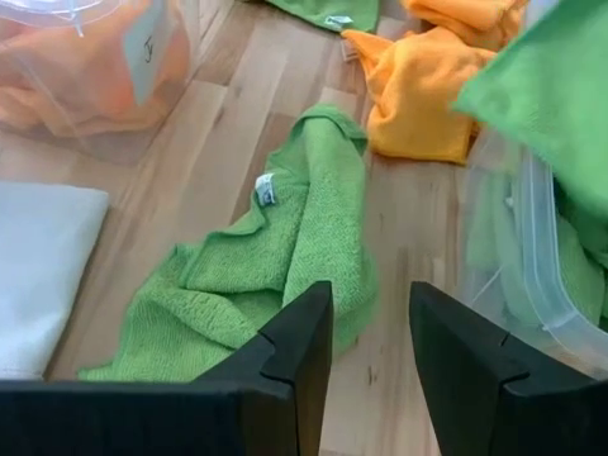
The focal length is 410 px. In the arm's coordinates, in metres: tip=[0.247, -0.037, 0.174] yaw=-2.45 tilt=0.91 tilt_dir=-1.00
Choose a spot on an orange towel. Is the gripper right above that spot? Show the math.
Orange towel: at (77, 100)
Where the gripper would land: (314, 409)
Offset right in the picture ≈ -0.176 m
Offset up in the picture ≈ 0.184 m
Picture right, in the arm's axes = (cos(yaw), sin(yaw)) = (cos(-2.45), sin(-2.45)) = (-0.770, -0.638)
Picture up, in the arm's axes = (-sin(yaw), cos(yaw)) = (0.638, -0.770)
Move = offset right · picture right + offset up · picture up = -0.176 · (-0.770, -0.638) + 0.184 · (0.638, -0.770) = (0.253, -0.029) m
New position = tip + move = (0.247, -0.037) + (0.253, -0.029) = (0.500, -0.066) m
Distance to move = √(0.253² + (-0.029)²) = 0.255 m
Lined up (within 0.02 m)? 0.255 ≥ 0.02, so no
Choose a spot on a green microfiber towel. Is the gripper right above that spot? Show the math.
Green microfiber towel: at (224, 283)
Where the gripper would land: (314, 409)
Offset right in the picture ≈ -0.064 m
Offset up in the picture ≈ 0.075 m
Picture right, in the arm's axes = (cos(yaw), sin(yaw)) = (cos(-2.45), sin(-2.45)) = (-0.770, -0.638)
Picture up, in the arm's axes = (-sin(yaw), cos(yaw)) = (0.638, -0.770)
Move = offset right · picture right + offset up · picture up = -0.064 · (-0.770, -0.638) + 0.075 · (0.638, -0.770) = (0.097, -0.017) m
New position = tip + move = (0.247, -0.037) + (0.097, -0.017) = (0.344, -0.054) m
Distance to move = √(0.097² + (-0.017)²) = 0.098 m
Lined up (within 0.02 m)? 0.098 ≥ 0.02, so no
